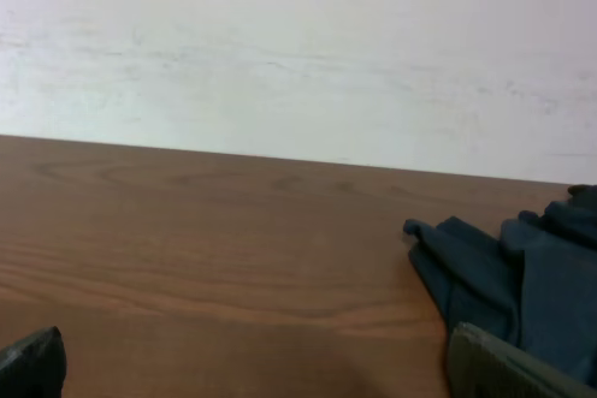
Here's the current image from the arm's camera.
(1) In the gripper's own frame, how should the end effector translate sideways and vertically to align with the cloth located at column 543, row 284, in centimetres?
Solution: right by 24.6 centimetres; down by 11.9 centimetres
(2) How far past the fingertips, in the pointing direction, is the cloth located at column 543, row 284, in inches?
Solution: approximately 8.1 inches
